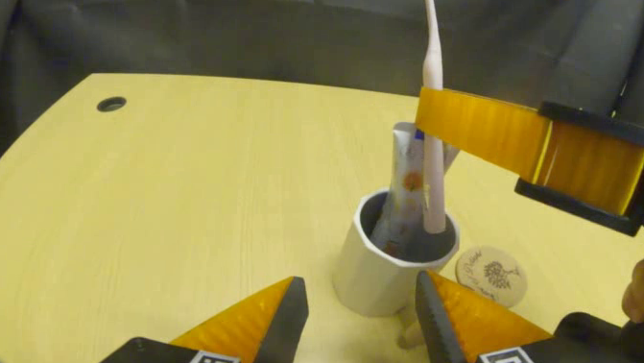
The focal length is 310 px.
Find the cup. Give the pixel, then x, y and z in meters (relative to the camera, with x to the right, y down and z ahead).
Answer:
(383, 264), at (0.042, 0.068, 0.210)

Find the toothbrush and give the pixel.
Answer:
(433, 68)

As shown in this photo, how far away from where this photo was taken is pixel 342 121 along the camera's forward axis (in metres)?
0.56

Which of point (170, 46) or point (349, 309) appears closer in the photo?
point (349, 309)

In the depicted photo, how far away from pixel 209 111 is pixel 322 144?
23.0cm

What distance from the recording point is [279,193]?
1.290 ft

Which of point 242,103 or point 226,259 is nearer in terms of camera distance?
point 226,259

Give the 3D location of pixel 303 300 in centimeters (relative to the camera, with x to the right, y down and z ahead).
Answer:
(-1.1, 7.0, 14.8)

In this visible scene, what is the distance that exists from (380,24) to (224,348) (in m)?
0.70

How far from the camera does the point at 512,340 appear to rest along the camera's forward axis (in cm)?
7.9

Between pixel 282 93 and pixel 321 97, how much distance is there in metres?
0.08

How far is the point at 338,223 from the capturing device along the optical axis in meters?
0.37

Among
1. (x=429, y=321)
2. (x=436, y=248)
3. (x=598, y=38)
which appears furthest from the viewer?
(x=598, y=38)

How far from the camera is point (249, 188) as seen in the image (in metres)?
0.39

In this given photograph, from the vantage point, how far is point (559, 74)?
0.56 m

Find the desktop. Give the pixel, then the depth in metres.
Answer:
(158, 184), 0.374 metres

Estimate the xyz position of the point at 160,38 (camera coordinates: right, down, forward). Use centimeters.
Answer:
(-40.4, -37.1, 59.3)

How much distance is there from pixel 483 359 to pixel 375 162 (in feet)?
1.40

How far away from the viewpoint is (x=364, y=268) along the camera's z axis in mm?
229

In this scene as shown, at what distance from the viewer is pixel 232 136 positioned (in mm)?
477
